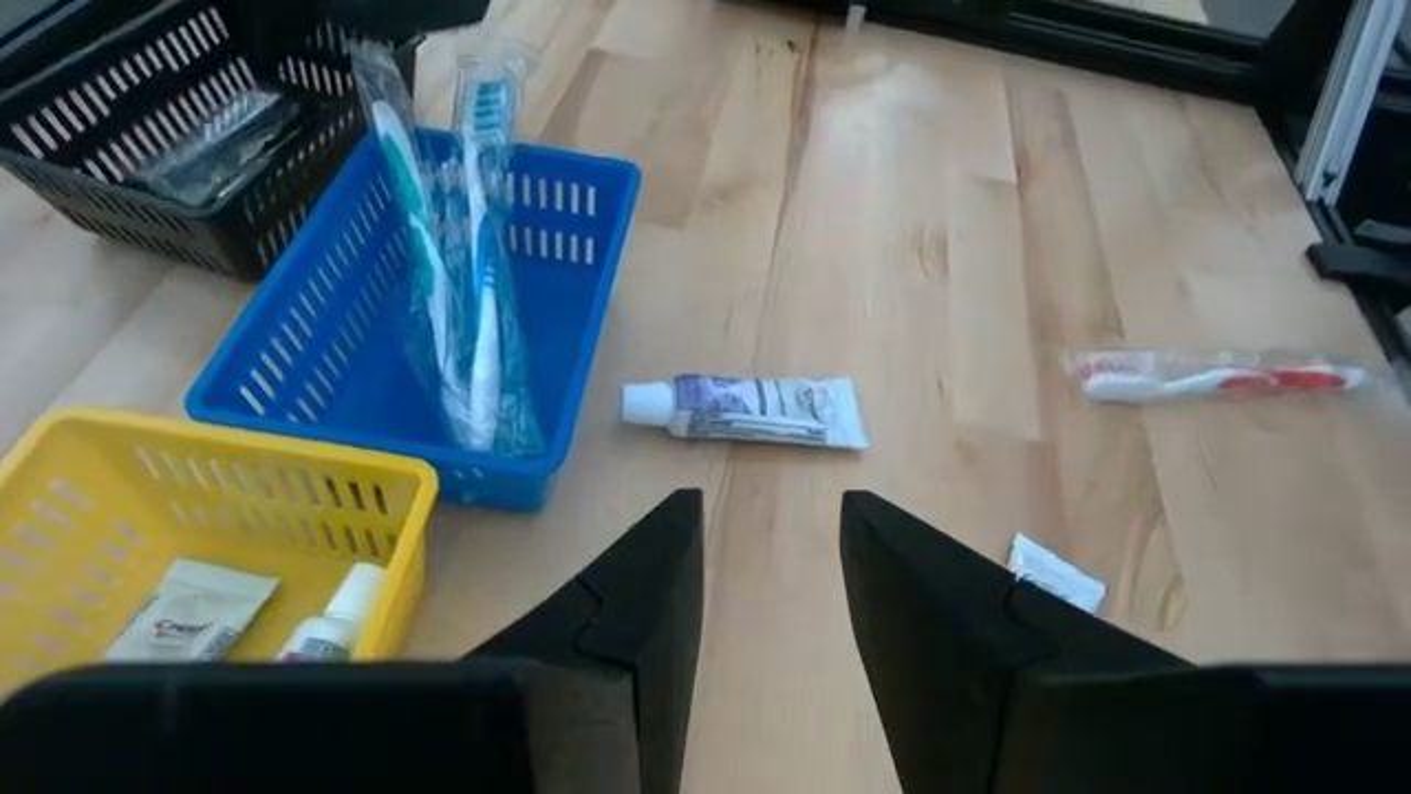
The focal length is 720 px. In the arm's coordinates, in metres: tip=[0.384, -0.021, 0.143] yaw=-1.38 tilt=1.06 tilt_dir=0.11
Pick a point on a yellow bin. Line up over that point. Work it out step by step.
Yellow bin: at (133, 475)
Spot straight below the gripper: (680, 768)
Error right in the picture ~ -0.170 m
Error up in the picture ~ 0.062 m
Picture right, in the arm's axes = (cos(yaw), sin(yaw)) = (cos(-1.38), sin(-1.38)) = (0.190, -0.982)
Picture up, in the arm's axes = (-sin(yaw), cos(yaw)) = (0.982, 0.190)
Move = error right * picture right + error up * picture up = -0.170 * (0.190, -0.982) + 0.062 * (0.982, 0.190) = (0.029, 0.179) m
Goal = tip + move = (0.384, -0.021) + (0.029, 0.179) = (0.413, 0.158) m
Length of the move = sqrt(0.029**2 + 0.179**2) = 0.181 m
Lined up before moving (within 0.02 m)? 0.181 >= 0.02, so no
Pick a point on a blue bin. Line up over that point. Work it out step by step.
Blue bin: at (331, 331)
Spot straight below the gripper: (680, 768)
Error right in the picture ~ -0.141 m
Error up in the picture ~ 0.137 m
Picture right, in the arm's axes = (cos(yaw), sin(yaw)) = (cos(-1.38), sin(-1.38)) = (0.190, -0.982)
Picture up, in the arm's axes = (-sin(yaw), cos(yaw)) = (0.982, 0.190)
Move = error right * picture right + error up * picture up = -0.141 * (0.190, -0.982) + 0.137 * (0.982, 0.190) = (0.108, 0.164) m
Goal = tip + move = (0.384, -0.021) + (0.108, 0.164) = (0.492, 0.143) m
Length of the move = sqrt(0.108**2 + 0.164**2) = 0.196 m
Lined up before moving (within 0.02 m)? 0.196 >= 0.02, so no
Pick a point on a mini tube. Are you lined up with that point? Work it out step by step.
Mini tube: at (744, 409)
Spot straight below the gripper: (680, 768)
Error right in the picture ~ 0.019 m
Error up in the picture ~ 0.123 m
Picture right, in the arm's axes = (cos(yaw), sin(yaw)) = (cos(-1.38), sin(-1.38)) = (0.190, -0.982)
Picture up, in the arm's axes = (-sin(yaw), cos(yaw)) = (0.982, 0.190)
Move = error right * picture right + error up * picture up = 0.019 * (0.190, -0.982) + 0.123 * (0.982, 0.190) = (0.124, 0.005) m
Goal = tip + move = (0.384, -0.021) + (0.124, 0.005) = (0.508, -0.016) m
Length of the move = sqrt(0.124**2 + 0.005**2) = 0.124 m
Lined up (within 0.02 m)? 0.124 >= 0.02, so no
